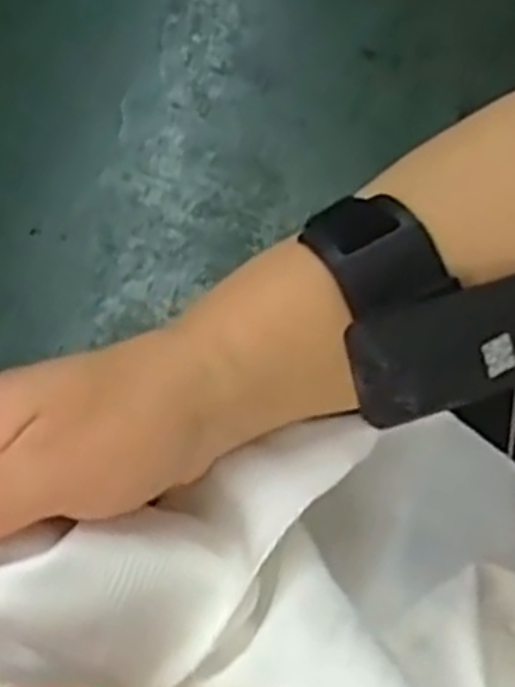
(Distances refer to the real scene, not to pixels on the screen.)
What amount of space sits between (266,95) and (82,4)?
10.4 cm

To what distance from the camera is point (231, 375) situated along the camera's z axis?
0.989ft

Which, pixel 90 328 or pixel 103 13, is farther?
pixel 103 13

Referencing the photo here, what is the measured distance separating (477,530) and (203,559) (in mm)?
105

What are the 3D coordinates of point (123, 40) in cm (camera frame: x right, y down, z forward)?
(-6.3, -14.1, 42.6)

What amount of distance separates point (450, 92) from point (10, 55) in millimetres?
203

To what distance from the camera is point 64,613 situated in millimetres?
284

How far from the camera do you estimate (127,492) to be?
0.293 metres

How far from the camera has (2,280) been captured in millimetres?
390

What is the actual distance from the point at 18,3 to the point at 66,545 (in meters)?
0.274

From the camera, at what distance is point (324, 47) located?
1.383 ft

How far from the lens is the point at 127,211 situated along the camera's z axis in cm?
40.1

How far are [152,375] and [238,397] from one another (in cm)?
3.0

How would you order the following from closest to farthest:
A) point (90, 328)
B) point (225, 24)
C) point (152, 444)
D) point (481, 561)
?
point (152, 444) → point (481, 561) → point (90, 328) → point (225, 24)

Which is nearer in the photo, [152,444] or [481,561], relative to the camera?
[152,444]

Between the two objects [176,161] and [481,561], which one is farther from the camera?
[176,161]

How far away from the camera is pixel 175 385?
0.961 ft

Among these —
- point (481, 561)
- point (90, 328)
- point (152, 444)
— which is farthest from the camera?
point (90, 328)

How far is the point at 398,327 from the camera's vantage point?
0.952 ft

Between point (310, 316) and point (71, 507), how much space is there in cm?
9.5

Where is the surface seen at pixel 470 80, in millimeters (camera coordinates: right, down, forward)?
(95, -118, 423)

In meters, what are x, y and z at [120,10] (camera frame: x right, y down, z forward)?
(-0.065, -0.158, 0.434)

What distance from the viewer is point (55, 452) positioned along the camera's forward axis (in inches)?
10.91
